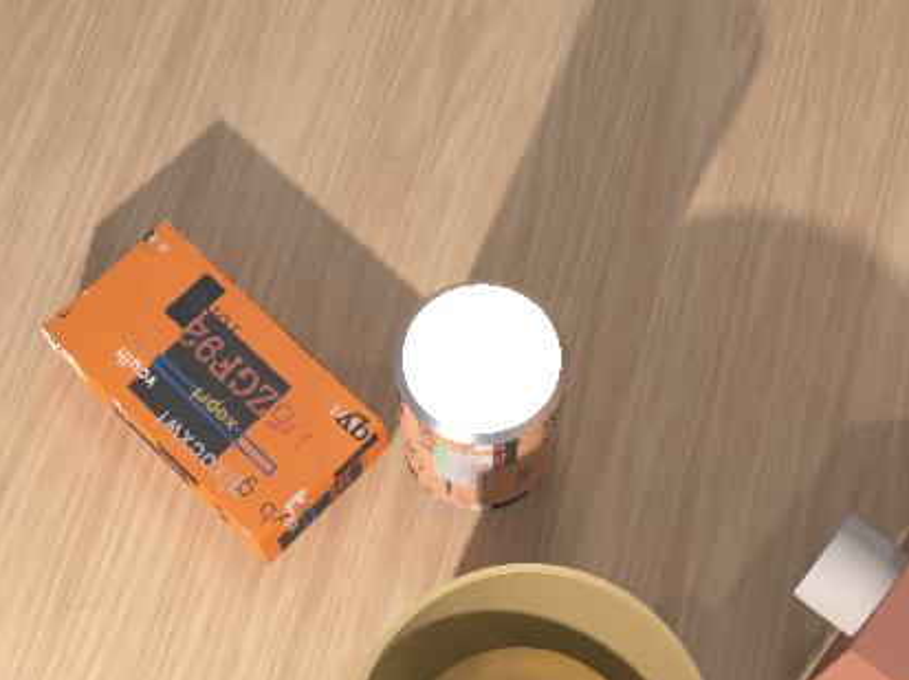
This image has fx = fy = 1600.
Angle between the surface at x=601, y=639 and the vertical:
7 degrees
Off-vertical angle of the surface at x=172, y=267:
90 degrees
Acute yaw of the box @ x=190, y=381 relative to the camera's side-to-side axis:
44 degrees
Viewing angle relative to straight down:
21 degrees
